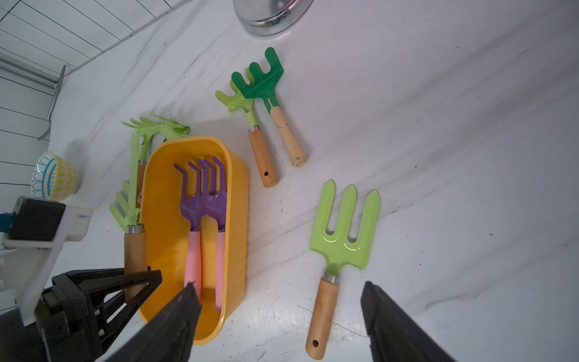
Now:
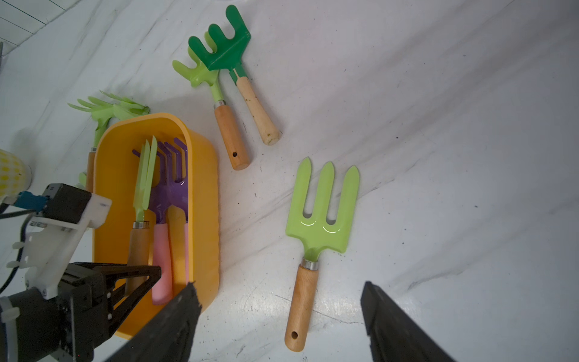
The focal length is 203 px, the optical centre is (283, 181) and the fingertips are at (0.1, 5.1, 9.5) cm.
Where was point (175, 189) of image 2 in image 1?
[209, 201]
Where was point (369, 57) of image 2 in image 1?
[390, 94]
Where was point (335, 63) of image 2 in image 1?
[359, 98]
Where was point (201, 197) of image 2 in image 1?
[235, 210]
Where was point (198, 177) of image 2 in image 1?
[235, 193]
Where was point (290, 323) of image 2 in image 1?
[311, 332]
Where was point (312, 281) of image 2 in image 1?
[334, 293]
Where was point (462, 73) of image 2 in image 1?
[475, 113]
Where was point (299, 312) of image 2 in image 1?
[321, 322]
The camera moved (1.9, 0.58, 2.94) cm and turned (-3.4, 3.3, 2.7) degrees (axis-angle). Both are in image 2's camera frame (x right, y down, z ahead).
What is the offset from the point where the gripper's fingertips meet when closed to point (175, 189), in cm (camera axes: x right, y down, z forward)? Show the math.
In image 1: (209, 201)
Lens distortion: small
Corrected for the turn = (209, 201) rotated by (3.4, -3.3, -2.7) degrees = (197, 193)
Parallax in x = 197 − 175 = 22 px
Pixels from centre = 197 − 283 = -86 px
Depth = (focal length × move right − pixels from centre × move ahead) / parallax = (203 × 1.9 − (-86) × 2.94) / 22 = (385.7 − (-252.84)) / 22 = 638.54 / 22 = 29.0 cm
Right of the camera = (x − centre x) × depth / focal length = (175 − 283) × 29.0 / 203 = -15.4 cm
Down from the camera = (y − centre y) × depth / focal length = (189 − 181) × 29.0 / 203 = 1.1 cm
Offset = (right, down, depth) − fingertips = (-15.4, 1.1, 29.0) − (0.1, 5.1, 9.5) = (-15.5, -4.0, 19.5) cm
Between the fingers? no
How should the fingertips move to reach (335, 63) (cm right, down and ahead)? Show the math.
In image 1: (359, 98)
Lens distortion: small, but non-square pixels can throw off triangulation
Estimated depth ≈ 23.6 cm
Right of the camera ≈ 6.1 cm
Down from the camera ≈ -12.8 cm
Offset = (right, down, depth) − fingertips = (6.1, -12.8, 23.6) − (0.1, 5.1, 9.5) = (6.0, -17.9, 14.1) cm
Between the fingers? no
